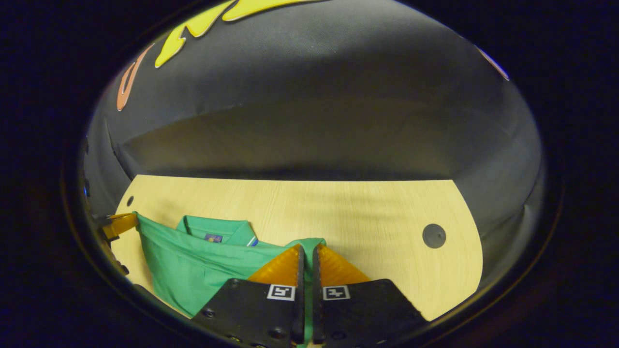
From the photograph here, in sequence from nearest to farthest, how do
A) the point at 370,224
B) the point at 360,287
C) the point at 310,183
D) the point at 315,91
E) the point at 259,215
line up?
1. the point at 360,287
2. the point at 315,91
3. the point at 370,224
4. the point at 259,215
5. the point at 310,183

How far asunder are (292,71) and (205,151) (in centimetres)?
26.2

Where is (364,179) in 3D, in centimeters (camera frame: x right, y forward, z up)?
(12.5, 32.2, 2.5)

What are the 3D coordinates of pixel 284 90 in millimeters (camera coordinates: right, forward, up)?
(-29, 177, 153)

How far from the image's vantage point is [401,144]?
0.23 metres

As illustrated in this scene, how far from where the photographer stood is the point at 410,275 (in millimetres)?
150

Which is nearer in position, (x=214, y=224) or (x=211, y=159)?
(x=214, y=224)

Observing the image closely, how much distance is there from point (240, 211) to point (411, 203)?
0.974ft

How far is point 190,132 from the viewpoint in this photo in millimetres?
249

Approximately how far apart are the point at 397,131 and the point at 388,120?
29 millimetres

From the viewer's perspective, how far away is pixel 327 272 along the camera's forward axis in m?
0.09

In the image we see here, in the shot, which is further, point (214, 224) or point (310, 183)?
point (310, 183)

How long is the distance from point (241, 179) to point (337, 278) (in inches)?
13.70

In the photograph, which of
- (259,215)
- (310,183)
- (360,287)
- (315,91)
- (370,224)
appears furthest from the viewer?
(310,183)

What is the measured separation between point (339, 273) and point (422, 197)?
0.25 m

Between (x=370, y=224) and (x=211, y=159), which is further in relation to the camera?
(x=211, y=159)

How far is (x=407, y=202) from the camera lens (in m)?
0.24

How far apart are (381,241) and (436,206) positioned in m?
0.15

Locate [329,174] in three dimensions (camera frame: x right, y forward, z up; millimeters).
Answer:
(47, 323, 34)

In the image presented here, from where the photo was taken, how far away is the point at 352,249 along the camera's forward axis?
0.19 m

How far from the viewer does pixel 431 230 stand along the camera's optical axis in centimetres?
19.2

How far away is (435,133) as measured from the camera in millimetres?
191

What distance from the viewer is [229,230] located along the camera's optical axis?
0.705 ft
